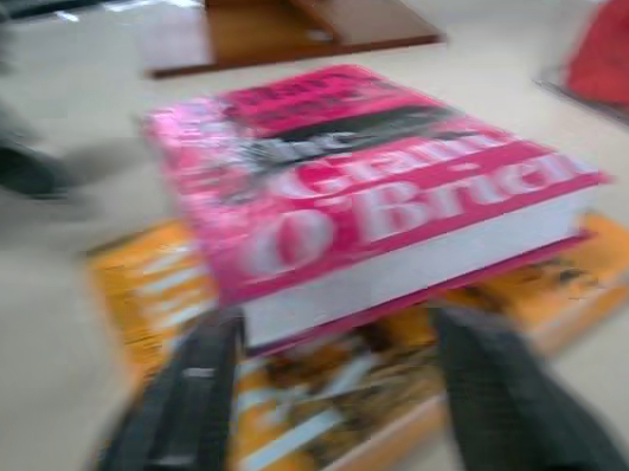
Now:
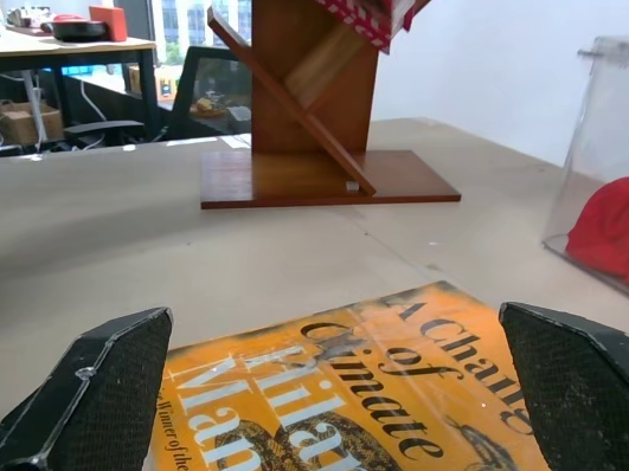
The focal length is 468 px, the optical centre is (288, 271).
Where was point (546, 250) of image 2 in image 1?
[537, 87]
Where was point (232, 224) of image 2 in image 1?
[191, 92]
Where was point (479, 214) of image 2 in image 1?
[464, 54]
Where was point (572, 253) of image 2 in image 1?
[573, 87]
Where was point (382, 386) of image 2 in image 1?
hidden
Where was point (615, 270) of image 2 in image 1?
[616, 98]
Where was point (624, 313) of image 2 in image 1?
[625, 144]
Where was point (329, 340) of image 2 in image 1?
hidden
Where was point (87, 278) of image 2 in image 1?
hidden
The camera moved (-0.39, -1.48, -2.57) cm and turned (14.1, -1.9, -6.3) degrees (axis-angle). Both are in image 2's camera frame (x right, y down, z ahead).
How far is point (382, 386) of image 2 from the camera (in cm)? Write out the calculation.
Same point in image 1: hidden, so can't triangulate
Depth by eye ≈ 25.3 cm
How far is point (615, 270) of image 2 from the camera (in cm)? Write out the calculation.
Same point in image 1: (616, 98)
Lens distortion: small
Corrected for the turn = (616, 98) rotated by (-14.1, 1.9, 6.3) degrees = (633, 254)
Shift in x = 633 - 615 = 18 px
Pixels from centre = 633 - 288 = 345 px
Depth = (focal length * move right - pixels from centre * move ahead) / shift = (468 * (-0.39) - 345 * (-2.57)) / 18 = (-182.52 - (-886.65)) / 18 = 704.13 / 18 = 39.1 cm
